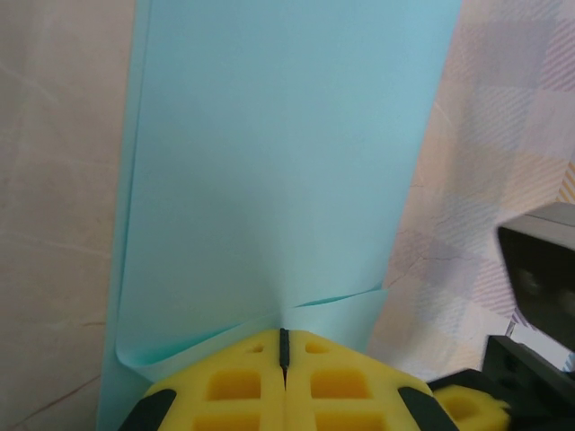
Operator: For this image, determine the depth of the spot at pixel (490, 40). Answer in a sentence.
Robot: The estimated depth of the spot at pixel (490, 40) from the camera is 136 mm.
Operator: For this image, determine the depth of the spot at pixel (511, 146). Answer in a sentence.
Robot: The estimated depth of the spot at pixel (511, 146) from the camera is 209 mm.
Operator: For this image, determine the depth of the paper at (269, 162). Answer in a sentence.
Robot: The estimated depth of the paper at (269, 162) from the camera is 73 mm.
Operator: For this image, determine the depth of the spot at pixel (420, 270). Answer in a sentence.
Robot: The estimated depth of the spot at pixel (420, 270) from the camera is 160 mm.
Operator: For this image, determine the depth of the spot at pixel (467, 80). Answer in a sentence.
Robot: The estimated depth of the spot at pixel (467, 80) from the camera is 133 mm.
